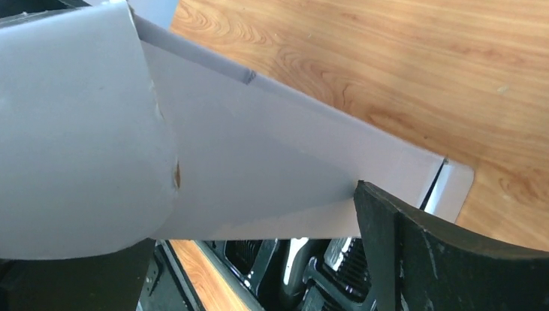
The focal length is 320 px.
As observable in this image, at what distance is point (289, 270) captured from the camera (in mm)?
305

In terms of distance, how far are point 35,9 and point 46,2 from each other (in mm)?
11

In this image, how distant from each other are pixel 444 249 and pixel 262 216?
2.91 inches

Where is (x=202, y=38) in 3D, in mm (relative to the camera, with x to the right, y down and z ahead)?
(-132, -214, 582)

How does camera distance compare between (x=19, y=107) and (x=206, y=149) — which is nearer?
(x=19, y=107)

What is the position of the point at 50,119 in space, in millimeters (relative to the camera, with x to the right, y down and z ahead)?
(-47, -7, 66)

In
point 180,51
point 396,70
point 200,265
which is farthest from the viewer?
point 200,265

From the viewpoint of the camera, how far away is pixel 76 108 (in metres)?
0.068

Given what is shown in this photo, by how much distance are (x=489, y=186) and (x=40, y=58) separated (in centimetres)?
27.8

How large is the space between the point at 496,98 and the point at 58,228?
0.285 metres

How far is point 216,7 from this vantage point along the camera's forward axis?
0.560m

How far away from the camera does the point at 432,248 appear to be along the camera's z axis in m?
0.079

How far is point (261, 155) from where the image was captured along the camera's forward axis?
0.120 metres

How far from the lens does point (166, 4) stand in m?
0.730

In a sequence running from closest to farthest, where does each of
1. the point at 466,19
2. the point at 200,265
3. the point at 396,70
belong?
the point at 466,19 < the point at 396,70 < the point at 200,265

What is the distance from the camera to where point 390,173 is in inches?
6.64

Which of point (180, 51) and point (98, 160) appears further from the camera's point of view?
point (180, 51)

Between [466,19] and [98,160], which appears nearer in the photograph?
[98,160]

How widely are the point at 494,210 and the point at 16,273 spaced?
276 millimetres

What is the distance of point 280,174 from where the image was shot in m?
0.128

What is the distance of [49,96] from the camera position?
2.59 inches

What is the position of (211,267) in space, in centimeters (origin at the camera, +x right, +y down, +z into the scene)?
(-9.3, 16.5, 47.9)

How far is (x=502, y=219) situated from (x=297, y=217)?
18.1 cm
